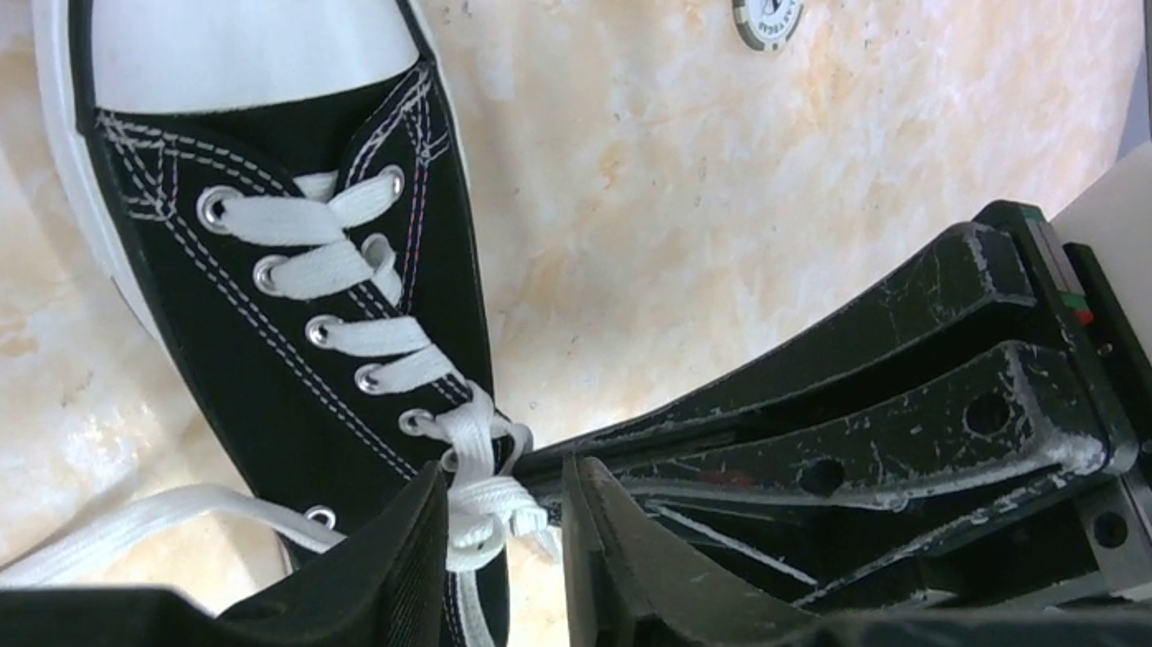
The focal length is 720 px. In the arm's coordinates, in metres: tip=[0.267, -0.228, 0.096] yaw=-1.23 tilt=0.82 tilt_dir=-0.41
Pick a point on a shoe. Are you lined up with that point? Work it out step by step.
Shoe: at (251, 122)
Going straight down, the gripper lands at: (425, 424)
Gap right in the picture ~ -0.034 m
Gap up in the picture ~ 0.071 m
Picture right, in the arm's axes = (cos(yaw), sin(yaw)) = (cos(-1.23), sin(-1.23)) = (0.334, -0.942)
Picture up, in the arm's axes = (-sin(yaw), cos(yaw)) = (0.942, 0.334)
Move = gap right * picture right + gap up * picture up = -0.034 * (0.334, -0.942) + 0.071 * (0.942, 0.334) = (0.056, 0.056) m
Target = tip + move = (0.267, -0.228) + (0.056, 0.056) = (0.323, -0.172) m
Length of the move = sqrt(0.056**2 + 0.056**2) = 0.079 m
Lined up (within 0.02 m)? 0.079 >= 0.02, so no
